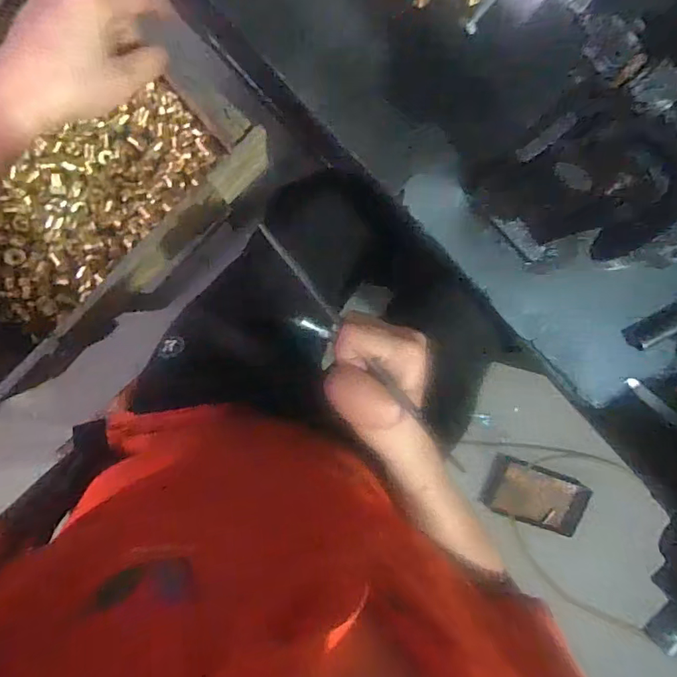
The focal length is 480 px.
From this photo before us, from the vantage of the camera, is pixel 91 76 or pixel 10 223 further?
pixel 10 223

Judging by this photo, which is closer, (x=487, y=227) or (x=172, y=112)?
(x=487, y=227)

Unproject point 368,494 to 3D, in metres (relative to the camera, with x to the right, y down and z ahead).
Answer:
(0.023, 0.118, 0.365)

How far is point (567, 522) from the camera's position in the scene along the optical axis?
1.136 m

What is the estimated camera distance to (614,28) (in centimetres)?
25.3

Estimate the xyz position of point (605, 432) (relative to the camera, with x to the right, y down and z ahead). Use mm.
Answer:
(272, 96, 491)

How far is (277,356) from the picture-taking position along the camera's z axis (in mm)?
519

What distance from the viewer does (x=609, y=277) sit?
0.456 m

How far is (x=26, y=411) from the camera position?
91.7 centimetres

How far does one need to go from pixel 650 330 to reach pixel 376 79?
0.343 m

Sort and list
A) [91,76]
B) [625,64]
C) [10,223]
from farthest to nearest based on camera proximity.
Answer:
[10,223] > [91,76] > [625,64]

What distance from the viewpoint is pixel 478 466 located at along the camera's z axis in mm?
1104

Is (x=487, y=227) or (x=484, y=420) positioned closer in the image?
(x=487, y=227)

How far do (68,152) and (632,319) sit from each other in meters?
0.618

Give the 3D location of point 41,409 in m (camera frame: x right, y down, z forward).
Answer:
(-0.578, 0.139, 0.937)

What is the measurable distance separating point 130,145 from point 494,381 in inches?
35.38

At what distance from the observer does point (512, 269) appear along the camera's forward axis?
0.442 metres

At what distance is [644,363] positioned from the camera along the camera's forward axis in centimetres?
46.9

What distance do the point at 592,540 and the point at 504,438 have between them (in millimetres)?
319

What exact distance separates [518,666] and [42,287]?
532 millimetres

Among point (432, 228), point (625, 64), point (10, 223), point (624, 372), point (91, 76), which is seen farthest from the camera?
point (10, 223)

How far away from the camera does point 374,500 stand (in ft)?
1.178

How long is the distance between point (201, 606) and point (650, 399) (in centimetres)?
45.5
